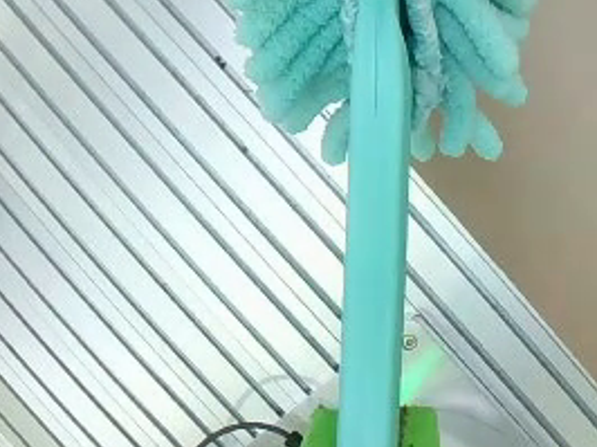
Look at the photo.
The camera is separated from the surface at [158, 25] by fifty-six centimetres.
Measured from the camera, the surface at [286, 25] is fourteen centimetres away.
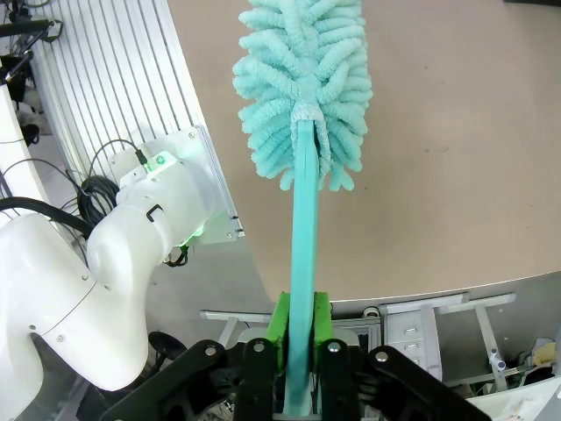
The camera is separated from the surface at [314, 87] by thirteen centimetres.
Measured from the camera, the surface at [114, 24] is forty-seven centimetres away.
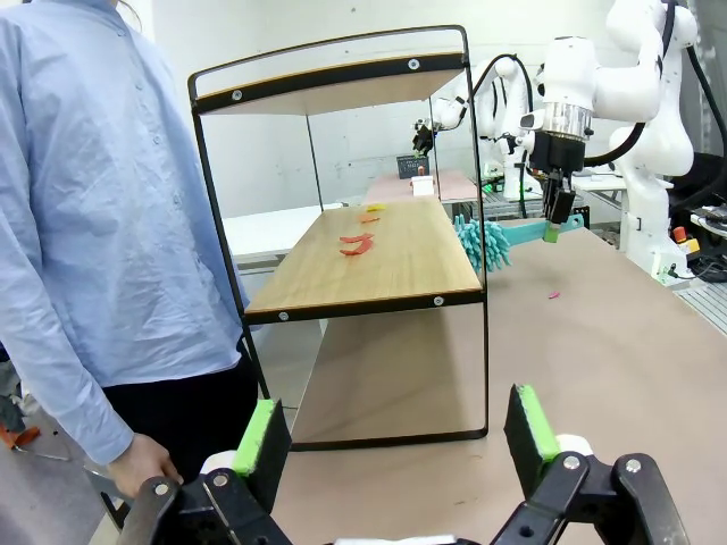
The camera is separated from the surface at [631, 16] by fifty-five centimetres.
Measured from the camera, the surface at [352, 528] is thirty centimetres away.
